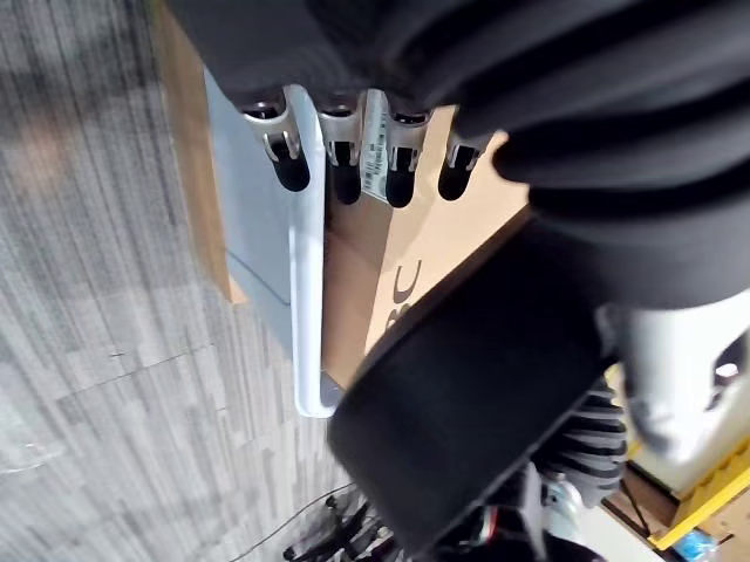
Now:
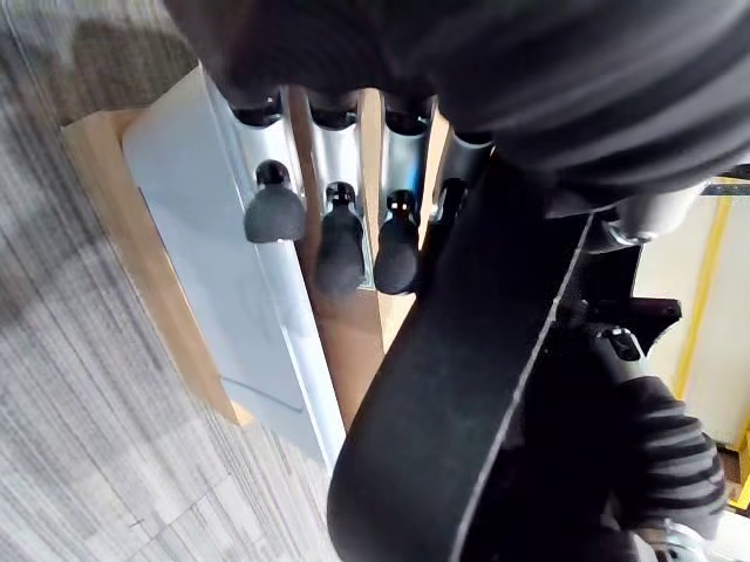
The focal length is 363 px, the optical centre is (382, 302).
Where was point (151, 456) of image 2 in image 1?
[146, 303]
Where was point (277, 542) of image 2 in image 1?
[237, 418]
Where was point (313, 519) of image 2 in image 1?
[275, 410]
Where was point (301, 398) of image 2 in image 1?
[291, 294]
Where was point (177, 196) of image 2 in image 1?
hidden
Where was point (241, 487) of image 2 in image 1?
[219, 360]
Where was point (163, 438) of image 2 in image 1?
[161, 290]
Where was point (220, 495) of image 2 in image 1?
[199, 360]
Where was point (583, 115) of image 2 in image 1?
on the gripper
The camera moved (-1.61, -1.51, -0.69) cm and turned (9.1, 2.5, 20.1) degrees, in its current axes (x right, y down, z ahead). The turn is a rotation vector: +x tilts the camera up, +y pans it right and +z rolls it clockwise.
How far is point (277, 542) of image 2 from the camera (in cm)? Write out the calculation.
Match in image 1: (237, 418)
Lens distortion: small
Corrected for the turn = (237, 418) rotated by (-9.1, -2.5, -20.1) degrees = (271, 538)
Disparity in x = 271 - 277 = -6 px, too small to triangulate
Estimated depth ≈ 103.6 cm
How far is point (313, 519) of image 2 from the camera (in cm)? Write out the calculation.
Match in image 1: (275, 410)
Lens distortion: small
Corrected for the turn = (275, 410) rotated by (-9.1, -2.5, -20.1) degrees = (308, 514)
Disparity in x = 308 - 313 = -5 px, too small to triangulate
Estimated depth ≈ 115.5 cm
